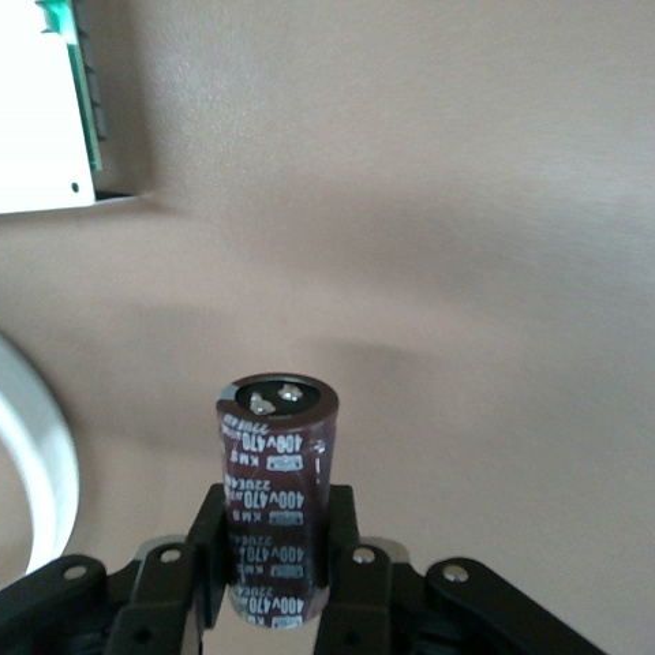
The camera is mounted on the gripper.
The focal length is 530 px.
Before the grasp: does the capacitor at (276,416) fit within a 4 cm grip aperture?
yes
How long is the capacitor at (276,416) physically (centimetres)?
Approximately 6.6 cm.
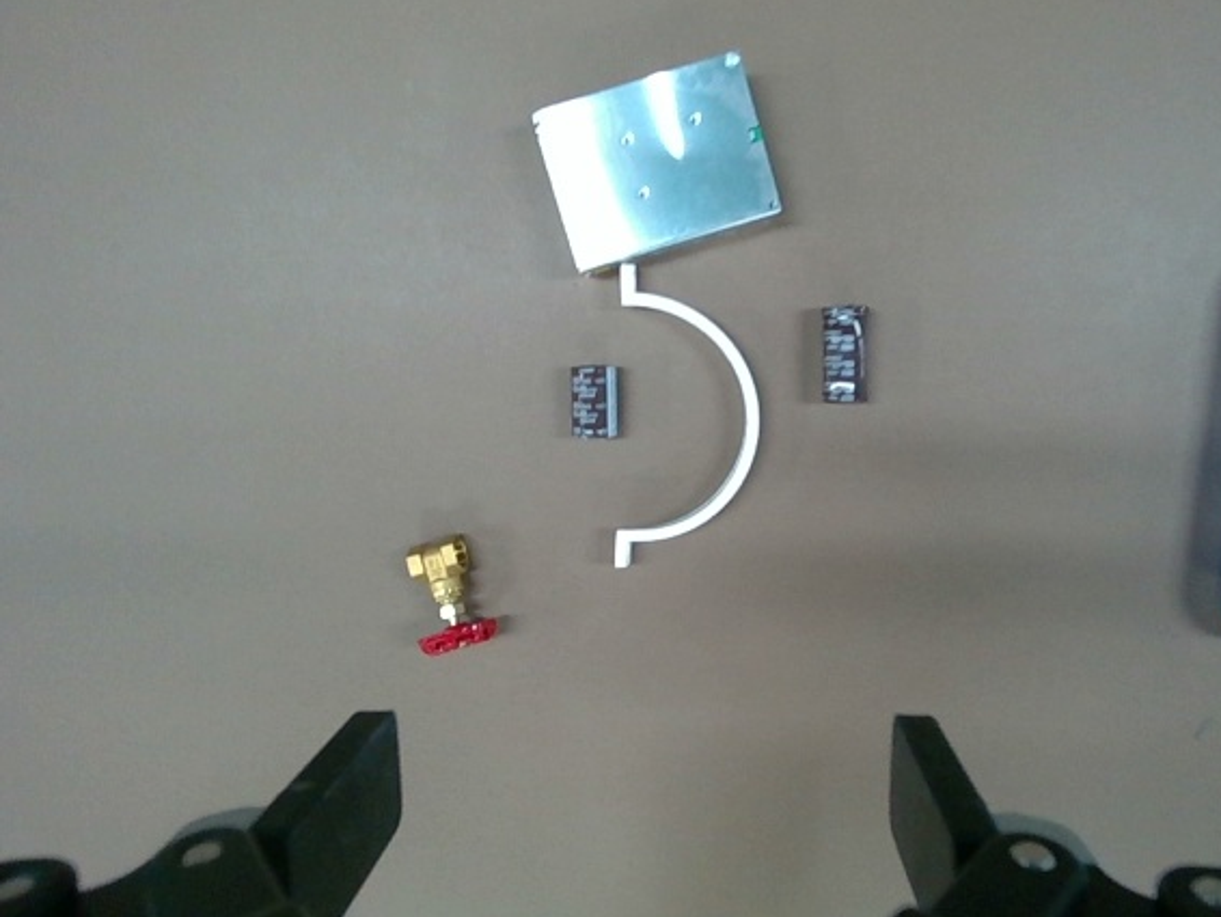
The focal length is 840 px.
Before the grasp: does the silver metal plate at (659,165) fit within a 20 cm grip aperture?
yes
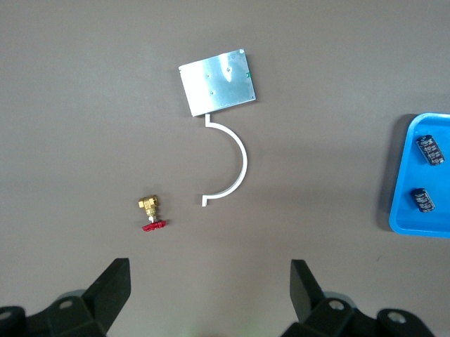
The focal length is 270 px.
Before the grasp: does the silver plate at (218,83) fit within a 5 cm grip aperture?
no
